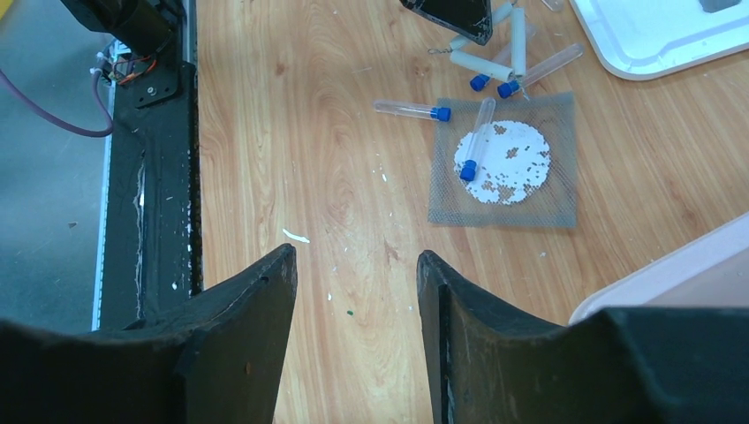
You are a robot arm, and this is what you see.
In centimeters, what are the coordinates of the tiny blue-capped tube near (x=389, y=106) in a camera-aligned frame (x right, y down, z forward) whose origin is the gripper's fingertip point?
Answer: (2.5, -12.4, 24.1)
